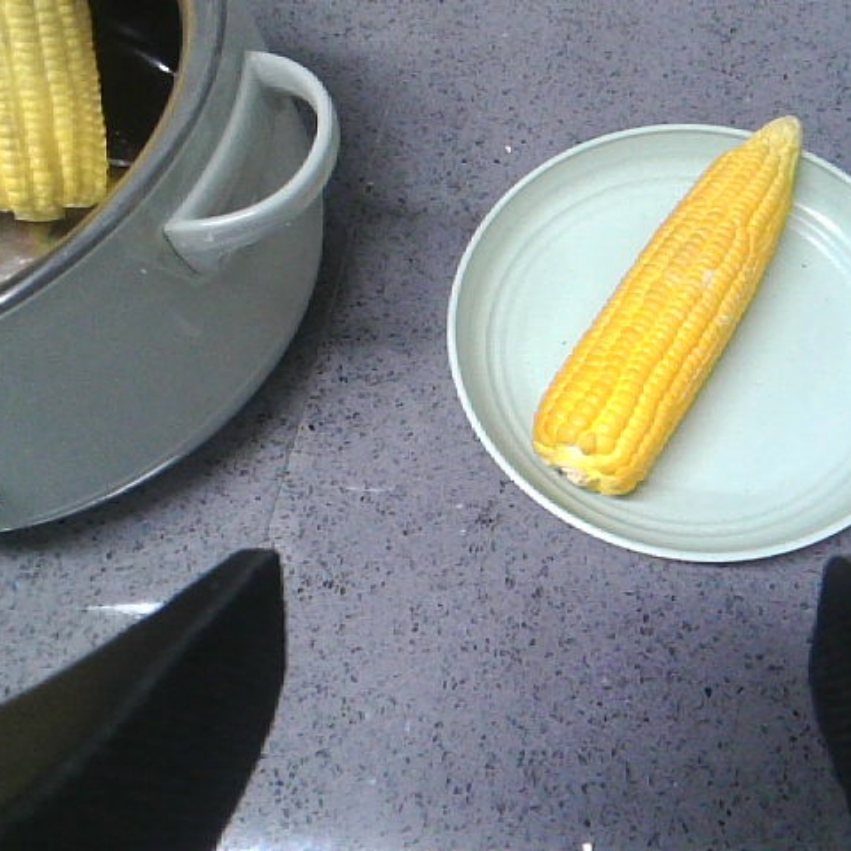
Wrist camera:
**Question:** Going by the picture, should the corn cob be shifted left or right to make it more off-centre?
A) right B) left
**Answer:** A

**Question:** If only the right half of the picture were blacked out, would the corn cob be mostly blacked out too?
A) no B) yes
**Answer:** B

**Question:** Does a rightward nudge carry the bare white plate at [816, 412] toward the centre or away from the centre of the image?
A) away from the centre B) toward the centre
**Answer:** A

